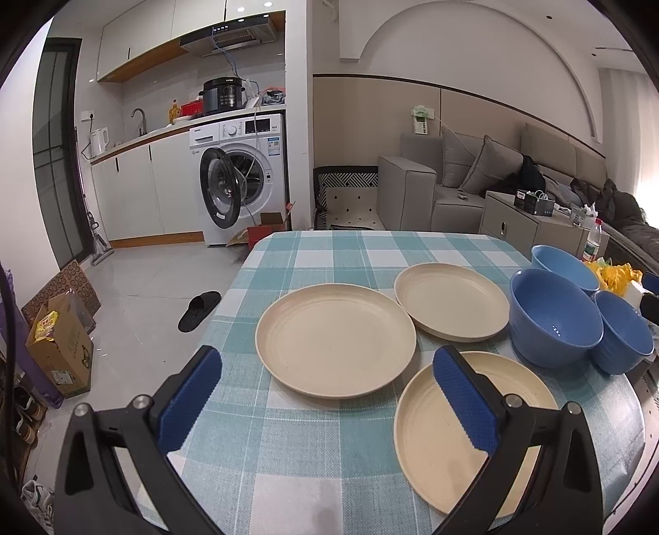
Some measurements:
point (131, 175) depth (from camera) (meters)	1.43
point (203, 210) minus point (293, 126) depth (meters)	0.23
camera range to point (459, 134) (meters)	1.51
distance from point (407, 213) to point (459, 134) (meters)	0.93
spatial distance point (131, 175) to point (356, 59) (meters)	1.99
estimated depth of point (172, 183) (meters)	1.49
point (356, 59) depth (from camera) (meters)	1.45
